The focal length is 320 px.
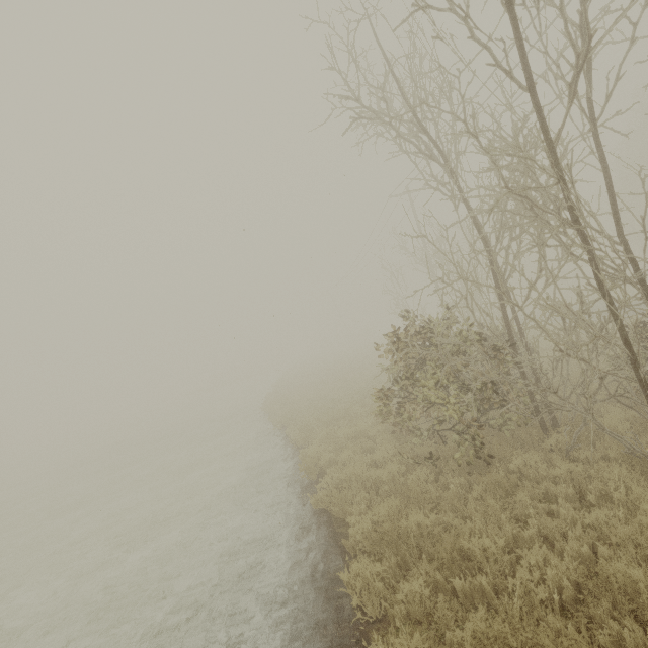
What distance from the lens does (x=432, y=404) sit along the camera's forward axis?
25.9 feet

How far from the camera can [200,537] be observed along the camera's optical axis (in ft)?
28.5

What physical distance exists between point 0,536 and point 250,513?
13.2 metres

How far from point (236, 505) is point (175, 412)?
3385 centimetres

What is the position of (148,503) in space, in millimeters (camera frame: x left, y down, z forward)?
(6743, 6899, 12438)

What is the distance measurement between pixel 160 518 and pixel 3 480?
28515 millimetres

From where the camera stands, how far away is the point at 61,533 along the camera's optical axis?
12156 mm

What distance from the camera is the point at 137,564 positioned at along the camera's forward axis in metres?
8.45

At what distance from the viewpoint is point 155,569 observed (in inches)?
313

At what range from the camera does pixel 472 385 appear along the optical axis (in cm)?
671

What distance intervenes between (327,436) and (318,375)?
16.8m

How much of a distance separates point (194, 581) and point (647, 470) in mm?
8659

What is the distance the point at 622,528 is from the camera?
3.98m

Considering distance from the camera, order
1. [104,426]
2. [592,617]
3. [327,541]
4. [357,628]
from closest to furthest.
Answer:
[592,617] < [357,628] < [327,541] < [104,426]

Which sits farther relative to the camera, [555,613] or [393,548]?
[393,548]

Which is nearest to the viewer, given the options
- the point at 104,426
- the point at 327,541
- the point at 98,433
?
the point at 327,541

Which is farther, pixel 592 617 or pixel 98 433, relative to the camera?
pixel 98 433

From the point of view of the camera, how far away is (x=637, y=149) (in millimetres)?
33125

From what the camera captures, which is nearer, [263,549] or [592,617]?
[592,617]

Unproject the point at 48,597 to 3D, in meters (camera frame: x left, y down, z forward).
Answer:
(6.99, 6.93, 8.20)

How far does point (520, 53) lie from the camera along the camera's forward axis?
3.84m

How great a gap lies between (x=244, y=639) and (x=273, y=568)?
4.48 feet

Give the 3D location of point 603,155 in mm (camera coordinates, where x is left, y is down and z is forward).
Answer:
(-4361, -2626, 5047)
